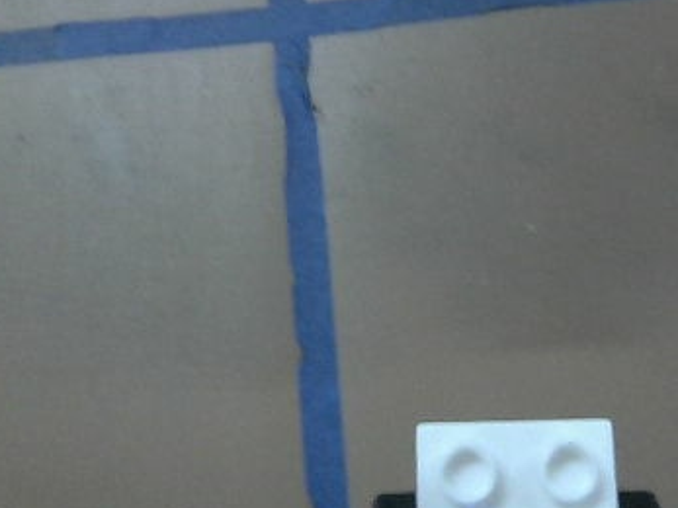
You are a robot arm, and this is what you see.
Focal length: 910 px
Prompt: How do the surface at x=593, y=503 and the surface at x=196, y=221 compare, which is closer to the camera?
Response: surface at x=593, y=503

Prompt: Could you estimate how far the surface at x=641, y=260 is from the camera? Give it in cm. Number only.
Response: 21.5

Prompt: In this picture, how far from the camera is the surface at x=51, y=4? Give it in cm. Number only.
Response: 25.1

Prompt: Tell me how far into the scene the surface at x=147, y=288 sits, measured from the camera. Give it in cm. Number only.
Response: 23.2

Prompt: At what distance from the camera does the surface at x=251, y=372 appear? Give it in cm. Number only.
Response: 22.4

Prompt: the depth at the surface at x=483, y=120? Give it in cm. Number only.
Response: 22.8

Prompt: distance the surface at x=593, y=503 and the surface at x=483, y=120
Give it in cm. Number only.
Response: 11.2

